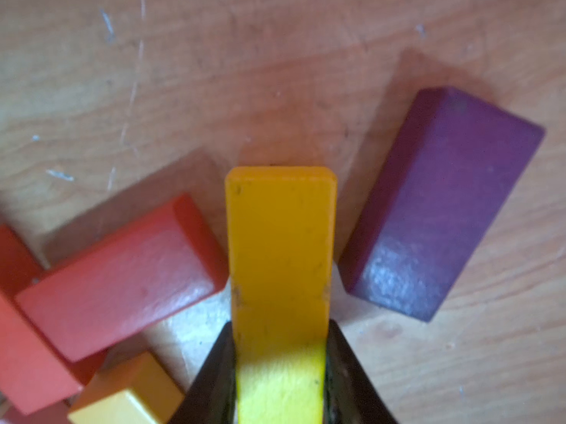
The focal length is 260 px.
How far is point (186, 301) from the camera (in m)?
0.08
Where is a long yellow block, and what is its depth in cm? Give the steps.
Position in the image: (280, 234)
Edge pixels: (231, 295), (329, 295)
Size in pixels = 329 - 231 = 98 px
True size ~ 2.9 cm
Distance from the camera = focal length * true size / size in pixels = 260 * 2.9 / 98 = 7.7 cm
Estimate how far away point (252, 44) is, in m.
0.07
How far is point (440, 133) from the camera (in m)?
0.07
